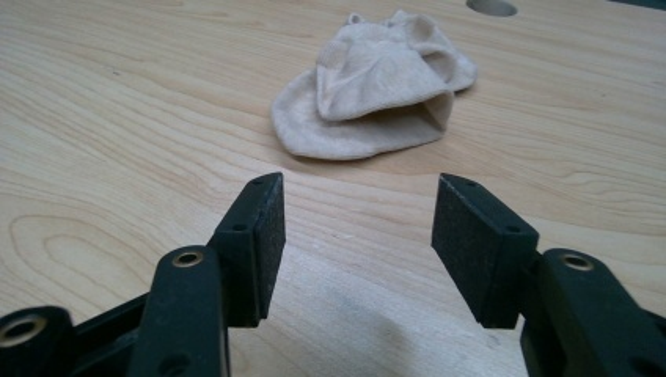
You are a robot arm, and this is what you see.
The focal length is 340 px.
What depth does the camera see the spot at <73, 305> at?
12.4 cm
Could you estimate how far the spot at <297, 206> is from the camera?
15.9 cm
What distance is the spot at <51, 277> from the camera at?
13.1 cm
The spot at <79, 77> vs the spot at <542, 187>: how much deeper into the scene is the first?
5.2 cm
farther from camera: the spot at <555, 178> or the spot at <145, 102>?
the spot at <145, 102>
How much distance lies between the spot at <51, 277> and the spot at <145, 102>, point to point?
11.7 cm
